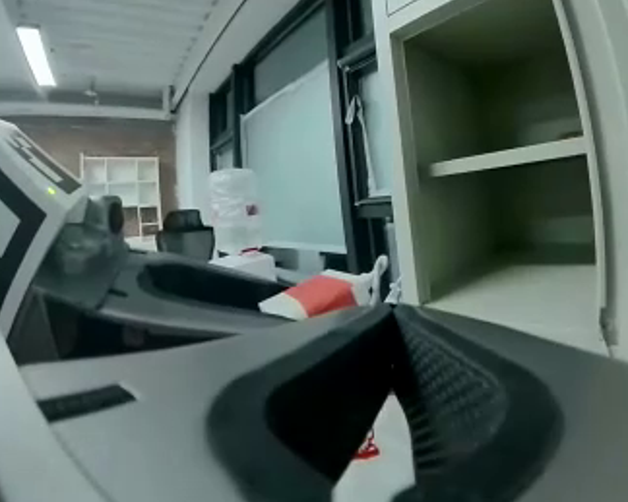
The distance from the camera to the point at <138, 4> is 6.6 feet.
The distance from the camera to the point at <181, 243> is 8.2 feet.
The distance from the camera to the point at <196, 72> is 10.0 feet.
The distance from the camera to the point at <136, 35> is 8.3 feet.
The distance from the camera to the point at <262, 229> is 5.6 feet.
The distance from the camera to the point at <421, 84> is 1.4 feet.
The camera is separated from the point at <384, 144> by 4.5 feet.
